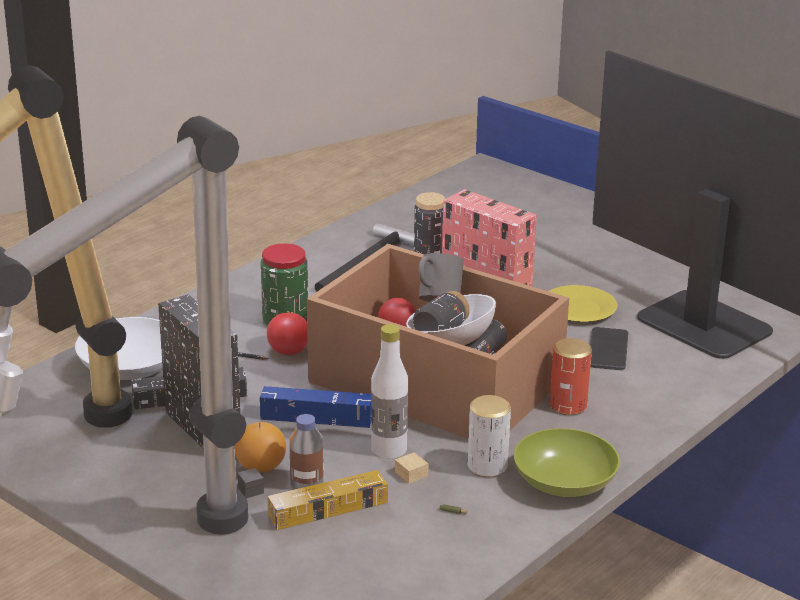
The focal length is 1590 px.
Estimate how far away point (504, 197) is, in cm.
356.4
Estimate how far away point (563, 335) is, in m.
2.819
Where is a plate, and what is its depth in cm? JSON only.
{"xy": [587, 302], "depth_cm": 312.8}
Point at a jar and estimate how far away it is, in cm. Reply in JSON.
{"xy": [442, 313], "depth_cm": 272.5}
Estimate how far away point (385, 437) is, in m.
2.631
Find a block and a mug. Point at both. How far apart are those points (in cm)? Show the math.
Block: pixel (411, 467), depth ≈ 258.4 cm
Mug: pixel (439, 275), depth ≈ 282.9 cm
Gap in the image plane ≈ 32.0 cm
Depth gap = 282.9 − 258.4 = 24.5 cm
Distance = √(gap in the image plane² + depth gap²) = √(32.0² + 24.5²) = 40.3 cm
